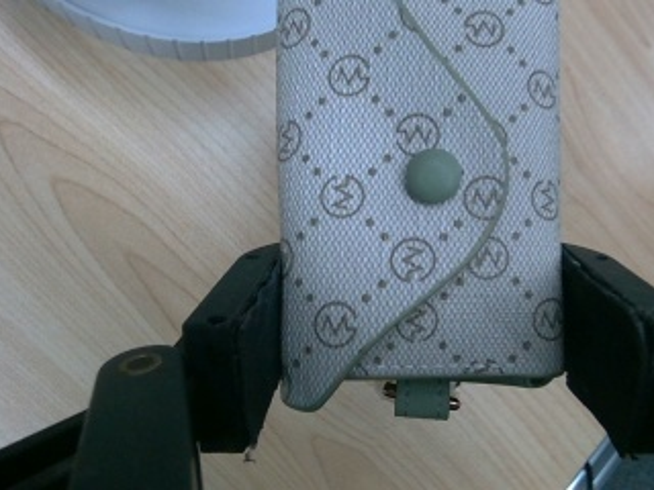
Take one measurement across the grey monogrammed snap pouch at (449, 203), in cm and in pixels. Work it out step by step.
True size ≈ 5.2 cm
Edges: (283, 205), (557, 202)
Apparent size = √((557 - 283)² + (205 - 202)²) = 274 px
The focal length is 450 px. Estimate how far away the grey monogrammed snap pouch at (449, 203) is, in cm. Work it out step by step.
Depth = focal length · true size / apparent size = 450 · 5.2 / 274 = 8.5 cm
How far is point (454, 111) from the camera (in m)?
0.083
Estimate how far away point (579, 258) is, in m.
0.087
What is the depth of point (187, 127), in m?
0.185
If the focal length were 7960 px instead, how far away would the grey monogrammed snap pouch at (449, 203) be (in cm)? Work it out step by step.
Depth = focal length · true size / apparent size = 7960 · 5.2 / 274 = 151.1 cm
